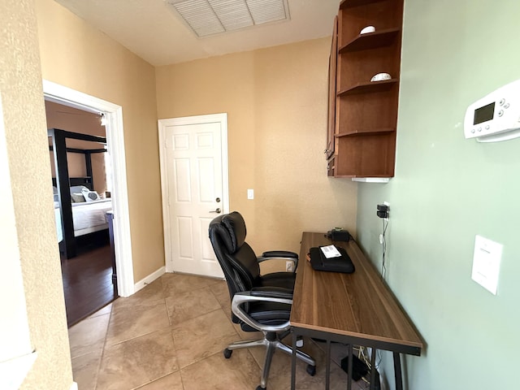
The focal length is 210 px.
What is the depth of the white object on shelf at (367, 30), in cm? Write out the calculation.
Edge pixels: (360, 32), (375, 29)
Real size ≈ 9.0 cm
Size in the image = √((375 - 360)² + (32 - 29)²) = 15 px
Depth = focal length · real size / size in the image = 210 · 9.0 / 15 = 126.0 cm
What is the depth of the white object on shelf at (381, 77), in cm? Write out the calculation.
Edge pixels: (370, 79), (391, 77)
Real size ≈ 12.2 cm
Size in the image = √((391 - 370)² + (79 - 77)²) = 21 px
Depth = focal length · real size / size in the image = 210 · 12.2 / 21 = 122.0 cm
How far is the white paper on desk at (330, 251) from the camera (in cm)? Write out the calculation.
Edge pixels: (320, 247), (341, 255)
Real size ≈ 17.9 cm
Size in the image = √((341 - 320)² + (255 - 247)²) = 22 px
Depth = focal length · real size / size in the image = 210 · 17.9 / 22 = 170.9 cm
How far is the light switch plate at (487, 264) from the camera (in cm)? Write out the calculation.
Edge pixels: (491, 240), (484, 288)
Real size ≈ 13.1 cm
Size in the image = √((491 - 484)² + (288 - 240)²) = 49 px
Depth = focal length · real size / size in the image = 210 · 13.1 / 49 = 56.1 cm
